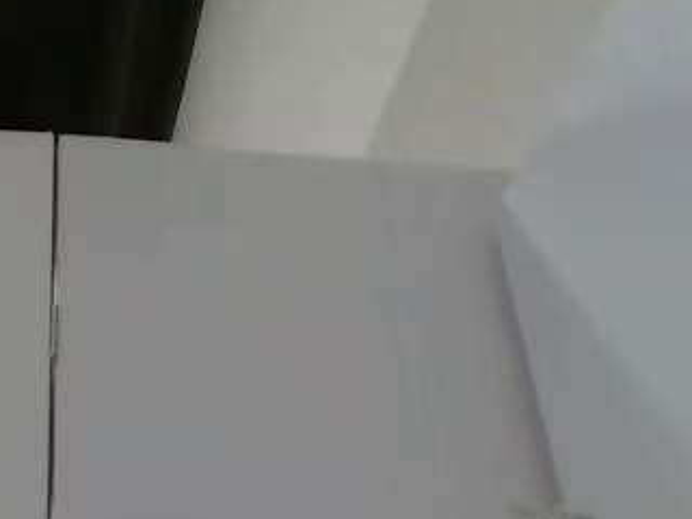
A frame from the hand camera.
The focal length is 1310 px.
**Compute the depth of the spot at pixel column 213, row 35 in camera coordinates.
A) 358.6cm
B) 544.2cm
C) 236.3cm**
C)

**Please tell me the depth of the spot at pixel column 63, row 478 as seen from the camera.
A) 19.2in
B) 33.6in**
B)

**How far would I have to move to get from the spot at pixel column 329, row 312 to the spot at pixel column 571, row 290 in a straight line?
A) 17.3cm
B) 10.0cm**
A)

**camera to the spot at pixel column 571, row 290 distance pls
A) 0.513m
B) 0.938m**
B)

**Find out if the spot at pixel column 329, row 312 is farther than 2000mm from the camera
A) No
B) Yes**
A)

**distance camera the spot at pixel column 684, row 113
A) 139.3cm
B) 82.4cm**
B)

